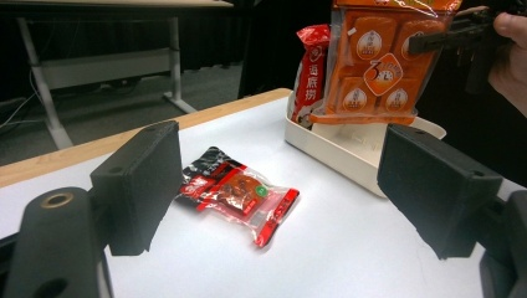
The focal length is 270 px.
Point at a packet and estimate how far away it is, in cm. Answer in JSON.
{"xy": [224, 186], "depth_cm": 35.7}
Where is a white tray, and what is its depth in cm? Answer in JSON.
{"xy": [356, 157], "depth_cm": 40.0}
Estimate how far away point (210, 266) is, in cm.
28.2
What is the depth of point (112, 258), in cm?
27.4
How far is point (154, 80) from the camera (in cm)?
229.8
